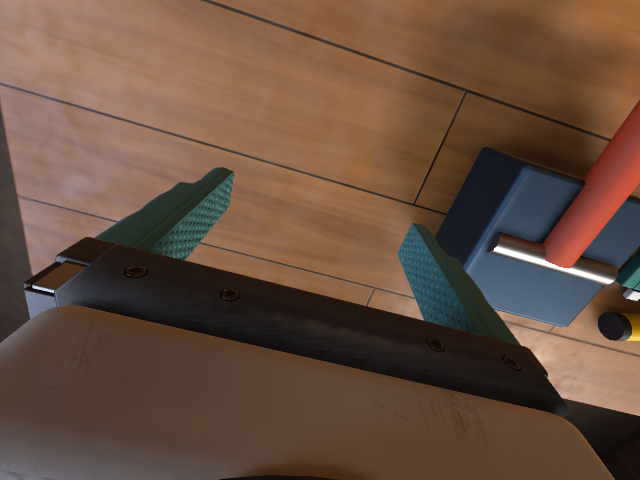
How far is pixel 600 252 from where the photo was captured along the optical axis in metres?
0.270

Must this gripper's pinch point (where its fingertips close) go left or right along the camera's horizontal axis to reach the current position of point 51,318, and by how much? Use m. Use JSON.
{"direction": "left", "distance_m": 0.045}

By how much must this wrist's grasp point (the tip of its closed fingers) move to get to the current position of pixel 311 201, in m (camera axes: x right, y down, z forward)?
(-0.010, -0.028, 0.154)

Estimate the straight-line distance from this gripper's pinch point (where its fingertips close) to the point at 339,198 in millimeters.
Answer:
156

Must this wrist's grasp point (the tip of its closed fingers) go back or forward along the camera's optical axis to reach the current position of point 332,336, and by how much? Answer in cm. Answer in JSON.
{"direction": "back", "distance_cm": 11.9}

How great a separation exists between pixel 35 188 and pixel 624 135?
56.0 cm

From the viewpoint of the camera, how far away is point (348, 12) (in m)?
0.259

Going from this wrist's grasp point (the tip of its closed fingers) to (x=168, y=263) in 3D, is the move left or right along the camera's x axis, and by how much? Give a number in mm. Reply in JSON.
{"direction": "left", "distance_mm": 36}

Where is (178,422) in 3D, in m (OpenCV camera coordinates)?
(-0.020, 0.025, 0.042)

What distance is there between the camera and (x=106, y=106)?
11.72 inches

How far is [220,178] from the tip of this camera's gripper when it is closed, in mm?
62

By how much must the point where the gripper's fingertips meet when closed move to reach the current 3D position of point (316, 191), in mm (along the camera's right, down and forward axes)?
(-4, -38, 148)

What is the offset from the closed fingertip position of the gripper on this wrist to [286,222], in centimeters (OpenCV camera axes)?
(-4.0, -0.5, 16.6)

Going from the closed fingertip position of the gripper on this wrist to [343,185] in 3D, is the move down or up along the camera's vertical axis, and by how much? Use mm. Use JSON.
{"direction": "up", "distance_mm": 44}

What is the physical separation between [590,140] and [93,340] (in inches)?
16.39

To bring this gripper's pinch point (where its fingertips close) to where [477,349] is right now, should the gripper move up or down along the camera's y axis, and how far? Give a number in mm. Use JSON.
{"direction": "down", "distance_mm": 43}

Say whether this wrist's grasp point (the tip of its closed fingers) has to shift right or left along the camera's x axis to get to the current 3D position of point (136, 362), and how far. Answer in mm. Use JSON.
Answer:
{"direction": "left", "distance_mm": 29}

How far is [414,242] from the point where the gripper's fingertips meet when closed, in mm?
58

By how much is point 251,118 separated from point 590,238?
12.57 inches

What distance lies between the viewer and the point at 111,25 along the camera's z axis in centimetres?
26.7
